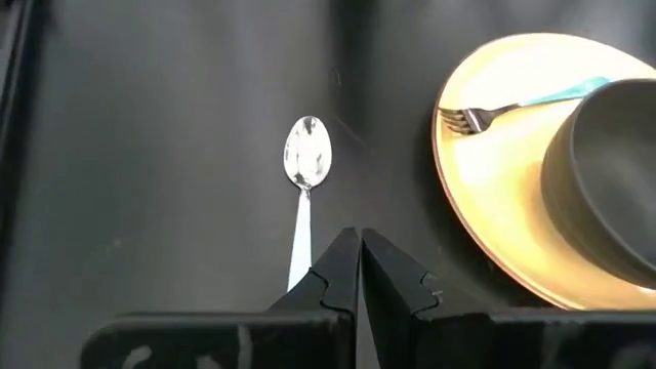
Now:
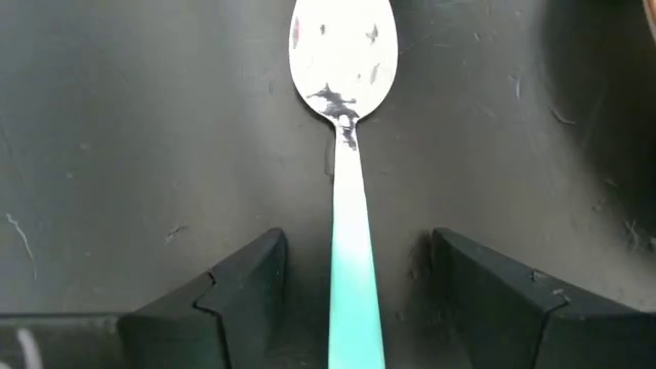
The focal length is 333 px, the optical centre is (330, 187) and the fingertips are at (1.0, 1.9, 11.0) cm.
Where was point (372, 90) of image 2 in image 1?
[317, 176]
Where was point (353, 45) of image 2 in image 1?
[312, 160]
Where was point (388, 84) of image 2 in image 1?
[327, 178]
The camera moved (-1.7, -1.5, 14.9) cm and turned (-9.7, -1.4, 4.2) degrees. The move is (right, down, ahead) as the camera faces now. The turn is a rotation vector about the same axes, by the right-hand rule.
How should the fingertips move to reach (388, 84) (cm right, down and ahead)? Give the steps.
Same point in image 1: (327, 178)
Lens distortion: small
With the camera's turn undone = (327, 178) rotated by (9.7, 1.4, -4.2) degrees = (332, 121)
Disparity in x = 332 - 388 = -56 px
Pixels from centre = 332 - 330 = 2 px
Depth = (focal length * move right - pixels from centre * move ahead) / disparity = (333 * (-1.7) - 2 * 14.9) / (-56) = (-566.1 - 29.8) / (-56) = -595.9 / (-56) = 10.6 cm
Right of the camera = (x - centre x) * depth / focal length = (388 - 330) * 10.6 / 333 = 1.8 cm
Down from the camera = (y - centre y) * depth / focal length = (84 - 187) * 10.6 / 333 = -3.3 cm
From the fingertips = (right, down, depth) - fingertips = (1.8, -3.3, 10.6) - (1.0, 1.9, 11.0) = (0.8, -5.2, -0.4) cm
Between the fingers? no
